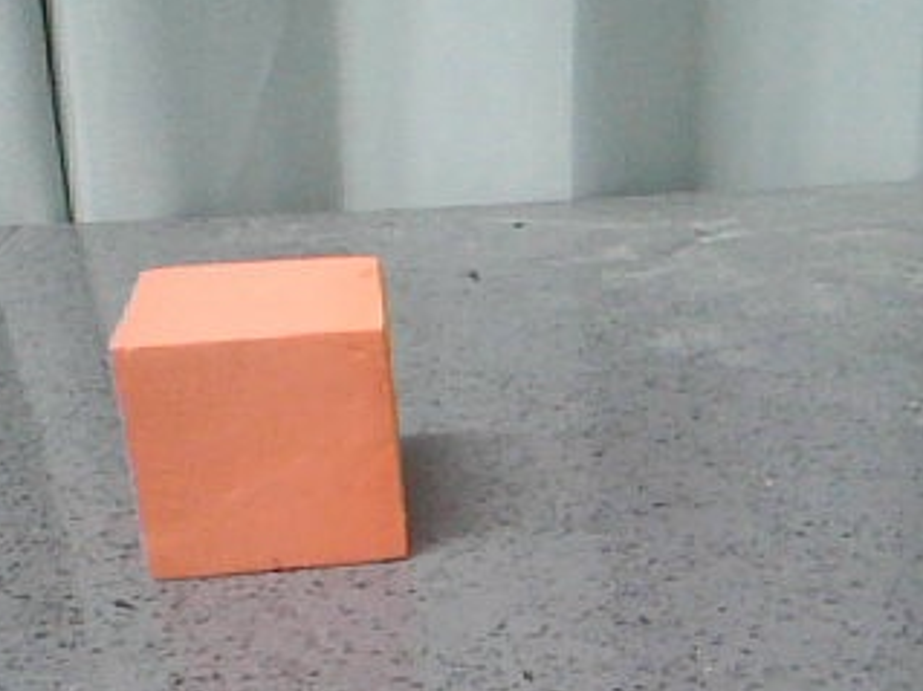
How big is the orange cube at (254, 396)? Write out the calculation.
Physical size ≈ 7.9 cm
Opposite edges: (243, 263), (270, 569)
Size in pixels = sqrt((270 - 243)^2 + (569 - 263)^2) = 307 px
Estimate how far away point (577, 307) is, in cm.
51.1
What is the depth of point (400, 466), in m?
0.334
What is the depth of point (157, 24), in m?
0.614
